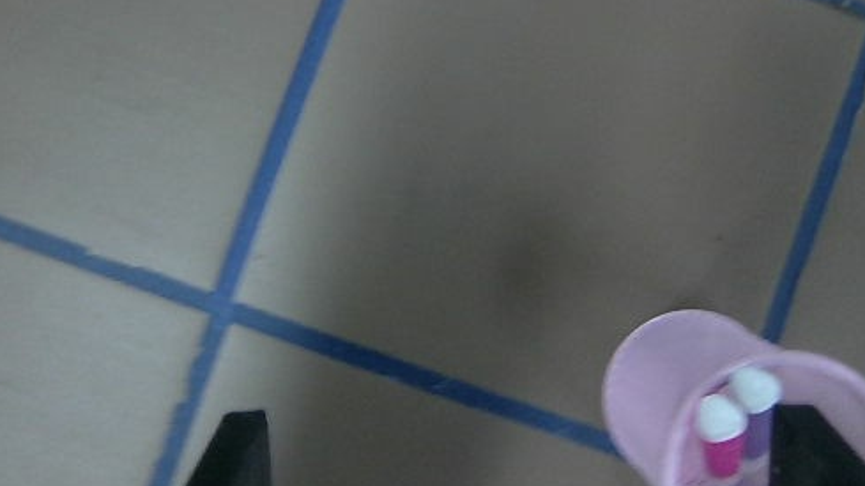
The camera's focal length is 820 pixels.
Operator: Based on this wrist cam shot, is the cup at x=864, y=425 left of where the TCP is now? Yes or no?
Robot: no
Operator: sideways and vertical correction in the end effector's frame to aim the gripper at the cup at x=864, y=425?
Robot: 0.131 m to the right, 0.059 m down
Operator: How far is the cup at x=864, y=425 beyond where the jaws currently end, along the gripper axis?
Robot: around 0.120 m
